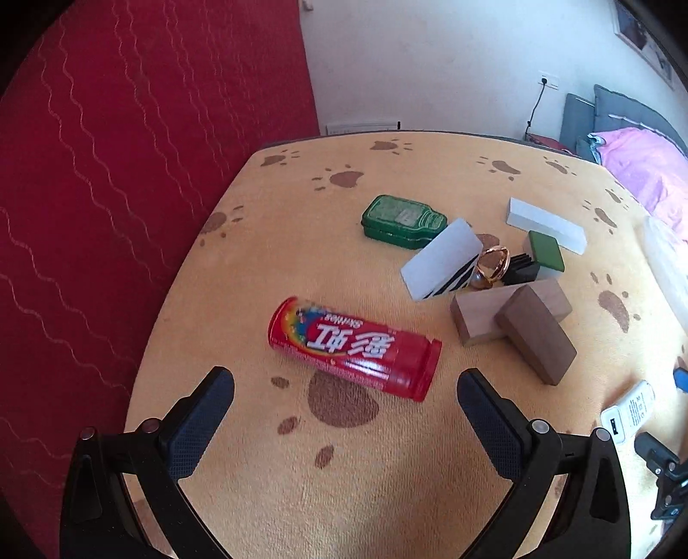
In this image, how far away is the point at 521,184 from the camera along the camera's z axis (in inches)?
10.21

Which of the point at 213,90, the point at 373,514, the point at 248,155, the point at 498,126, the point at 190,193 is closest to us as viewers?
the point at 373,514

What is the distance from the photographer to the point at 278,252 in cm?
21.7

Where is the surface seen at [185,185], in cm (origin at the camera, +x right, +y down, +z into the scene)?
(-17.9, -12.0, 24.1)

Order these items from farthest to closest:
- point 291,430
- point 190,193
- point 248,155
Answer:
1. point 248,155
2. point 190,193
3. point 291,430

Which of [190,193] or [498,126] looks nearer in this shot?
[190,193]

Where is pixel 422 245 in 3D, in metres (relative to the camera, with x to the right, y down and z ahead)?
(0.061, -0.036, 0.197)

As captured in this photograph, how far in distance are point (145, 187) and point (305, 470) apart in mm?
259

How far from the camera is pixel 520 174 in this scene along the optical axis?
27.5cm

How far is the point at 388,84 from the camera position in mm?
1078

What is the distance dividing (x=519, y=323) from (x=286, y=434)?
140mm

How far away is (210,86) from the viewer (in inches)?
10.40

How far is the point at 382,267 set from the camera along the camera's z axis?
0.193 metres

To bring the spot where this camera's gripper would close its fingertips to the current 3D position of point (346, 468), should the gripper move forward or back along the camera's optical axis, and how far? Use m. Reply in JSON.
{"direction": "back", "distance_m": 0.019}

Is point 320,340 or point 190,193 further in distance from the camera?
point 190,193

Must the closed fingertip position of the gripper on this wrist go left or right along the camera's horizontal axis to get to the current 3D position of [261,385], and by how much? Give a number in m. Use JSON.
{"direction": "left", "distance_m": 0.049}

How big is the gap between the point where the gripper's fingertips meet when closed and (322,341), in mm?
15

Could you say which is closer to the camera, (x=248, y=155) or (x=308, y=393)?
(x=308, y=393)

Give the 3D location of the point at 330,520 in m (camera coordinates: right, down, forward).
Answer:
(-0.007, 0.111, 0.094)

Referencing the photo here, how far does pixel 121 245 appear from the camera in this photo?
0.511 ft

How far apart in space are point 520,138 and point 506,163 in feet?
4.650

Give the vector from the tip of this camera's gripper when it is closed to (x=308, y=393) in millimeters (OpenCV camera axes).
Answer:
(-20, 22, 10)

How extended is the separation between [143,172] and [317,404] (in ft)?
0.813

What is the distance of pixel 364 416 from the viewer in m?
0.129

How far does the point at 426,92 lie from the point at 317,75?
58.8 cm

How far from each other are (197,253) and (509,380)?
28.2 cm

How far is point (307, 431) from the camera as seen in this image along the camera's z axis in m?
0.126
